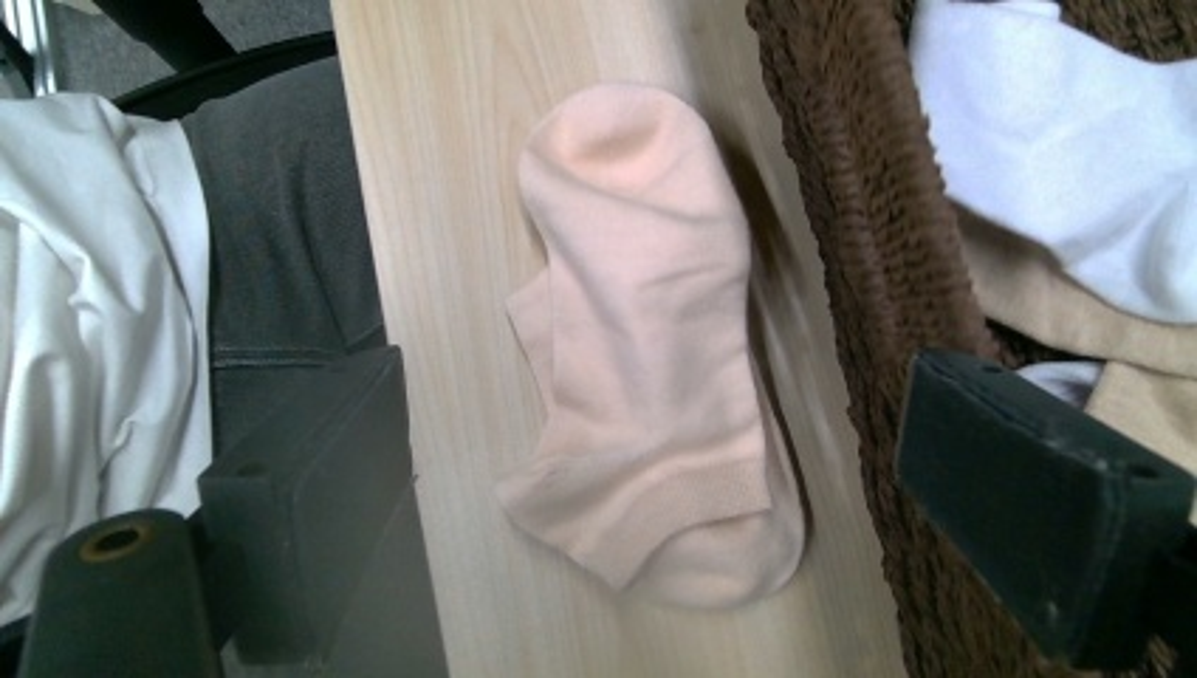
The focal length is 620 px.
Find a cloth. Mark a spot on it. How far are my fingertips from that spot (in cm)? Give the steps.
Where the fingertips would meet: at (646, 374), depth ≈ 11.2 cm
Cloth: at (653, 487), depth ≈ 21.9 cm
Forward = object depth − fingertip depth = 21.9 − 11.2 = 10.7 cm
Right of the fingertips ≈ 1.1 cm
Down from the fingertips ≈ 4.7 cm
Distance = √(forward² + right² + down²) = √(10.7² + 1.1² + 4.7²) = 11.7 cm
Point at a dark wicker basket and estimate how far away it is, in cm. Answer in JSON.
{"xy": [834, 40], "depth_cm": 13.6}
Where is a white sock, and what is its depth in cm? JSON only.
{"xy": [1062, 117], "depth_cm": 19.4}
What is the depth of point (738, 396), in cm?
21.8
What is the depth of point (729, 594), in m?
0.21
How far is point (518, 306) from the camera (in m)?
0.24
